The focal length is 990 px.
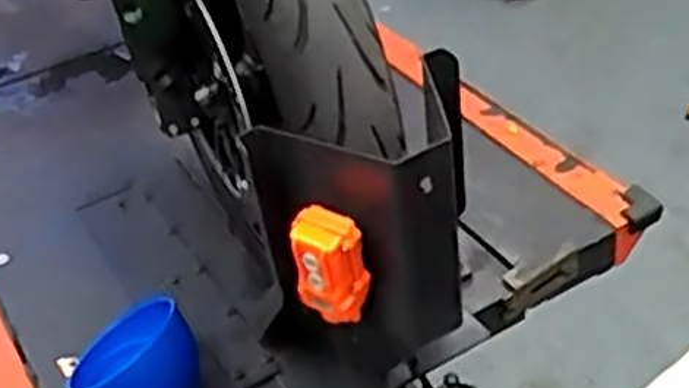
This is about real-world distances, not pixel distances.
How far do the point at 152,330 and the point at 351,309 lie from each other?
0.323 m

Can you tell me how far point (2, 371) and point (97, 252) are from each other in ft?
0.786

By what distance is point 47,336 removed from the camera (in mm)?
1348

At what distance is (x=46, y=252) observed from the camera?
4.834ft

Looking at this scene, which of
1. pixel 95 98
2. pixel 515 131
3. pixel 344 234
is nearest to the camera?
pixel 344 234

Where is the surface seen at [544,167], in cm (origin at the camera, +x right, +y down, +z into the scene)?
(30.1, -4.0, 148.2)

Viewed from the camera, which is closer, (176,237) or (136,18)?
(136,18)

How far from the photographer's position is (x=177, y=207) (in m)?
1.501

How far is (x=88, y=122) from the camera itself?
1.749 metres

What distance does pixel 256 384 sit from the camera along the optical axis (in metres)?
1.189

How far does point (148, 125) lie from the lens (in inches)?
64.58

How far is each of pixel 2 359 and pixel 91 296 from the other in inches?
5.86

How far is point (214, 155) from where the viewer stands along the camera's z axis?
3.992 ft

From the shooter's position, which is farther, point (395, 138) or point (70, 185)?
point (70, 185)

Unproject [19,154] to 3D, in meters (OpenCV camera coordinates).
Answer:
(-0.549, -0.067, 1.699)

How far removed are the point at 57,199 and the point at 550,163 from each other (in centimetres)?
76.0

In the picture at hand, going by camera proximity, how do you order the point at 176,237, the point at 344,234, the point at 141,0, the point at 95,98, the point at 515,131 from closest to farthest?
the point at 344,234 < the point at 141,0 < the point at 176,237 < the point at 515,131 < the point at 95,98

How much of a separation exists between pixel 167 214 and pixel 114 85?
1.443 ft

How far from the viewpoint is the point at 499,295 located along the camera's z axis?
1295 millimetres

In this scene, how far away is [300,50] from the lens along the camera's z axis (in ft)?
3.004

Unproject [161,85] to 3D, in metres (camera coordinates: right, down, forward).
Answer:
(-0.205, -0.122, 1.123)

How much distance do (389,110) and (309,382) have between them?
1.210ft

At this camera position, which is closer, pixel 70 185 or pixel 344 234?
pixel 344 234
